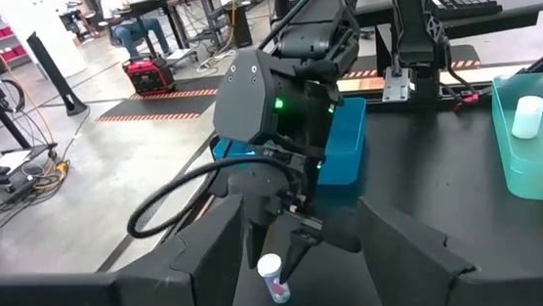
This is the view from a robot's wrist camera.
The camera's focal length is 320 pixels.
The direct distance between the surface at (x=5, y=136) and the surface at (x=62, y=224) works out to 2.29m.
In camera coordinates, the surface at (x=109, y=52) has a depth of 5.55m.
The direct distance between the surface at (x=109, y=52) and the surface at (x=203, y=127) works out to 3.90m.
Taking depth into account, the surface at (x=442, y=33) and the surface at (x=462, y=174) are 0.26m apart.
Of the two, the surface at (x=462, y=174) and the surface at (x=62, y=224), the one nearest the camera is the surface at (x=462, y=174).
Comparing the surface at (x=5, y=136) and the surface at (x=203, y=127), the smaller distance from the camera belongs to the surface at (x=203, y=127).
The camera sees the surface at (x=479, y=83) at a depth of 0.63m.
